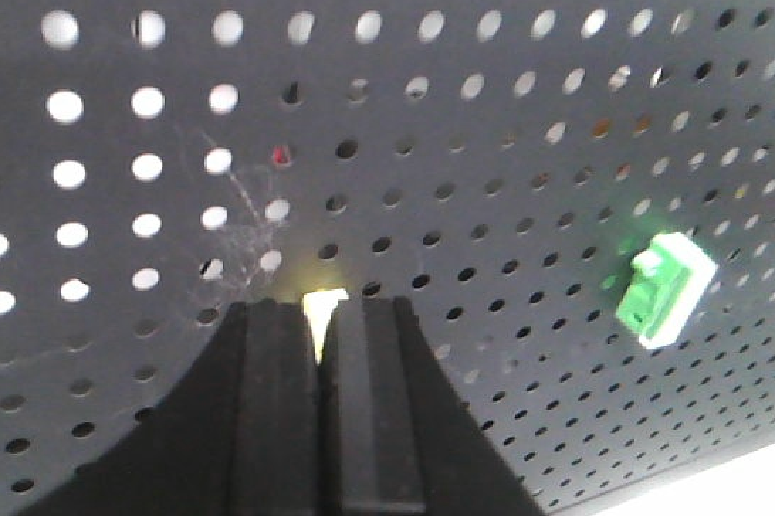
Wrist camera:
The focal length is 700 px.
> The length of the green switch is what?
4 centimetres
